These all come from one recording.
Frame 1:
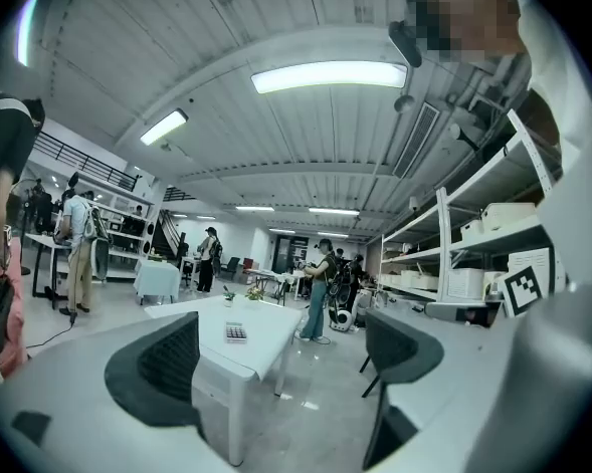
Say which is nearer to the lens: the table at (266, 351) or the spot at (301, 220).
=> the table at (266, 351)
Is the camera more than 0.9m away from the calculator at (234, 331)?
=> nope
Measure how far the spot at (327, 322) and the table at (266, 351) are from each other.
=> 3.01m
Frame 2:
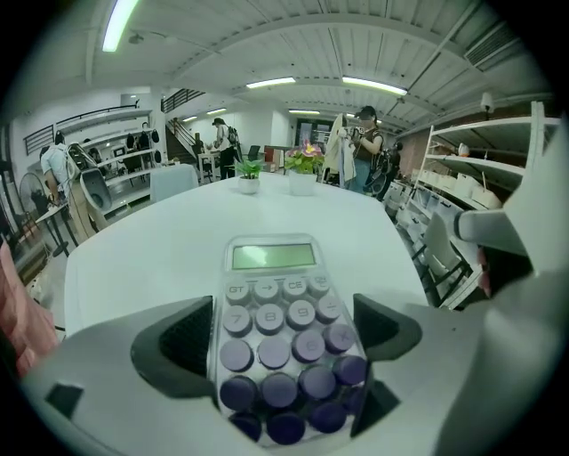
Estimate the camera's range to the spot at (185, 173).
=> 1.68m
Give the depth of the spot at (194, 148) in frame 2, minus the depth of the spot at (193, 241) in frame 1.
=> -2.21m
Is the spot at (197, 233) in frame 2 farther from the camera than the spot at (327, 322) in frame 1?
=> nope
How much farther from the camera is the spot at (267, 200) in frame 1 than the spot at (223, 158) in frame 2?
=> 1.99m
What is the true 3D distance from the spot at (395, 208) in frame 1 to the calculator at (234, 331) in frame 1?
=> 4.44m
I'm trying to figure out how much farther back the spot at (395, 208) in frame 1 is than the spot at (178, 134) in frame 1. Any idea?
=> 1.73m
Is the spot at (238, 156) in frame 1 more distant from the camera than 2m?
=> yep
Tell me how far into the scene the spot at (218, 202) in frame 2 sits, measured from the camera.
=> 0.32m
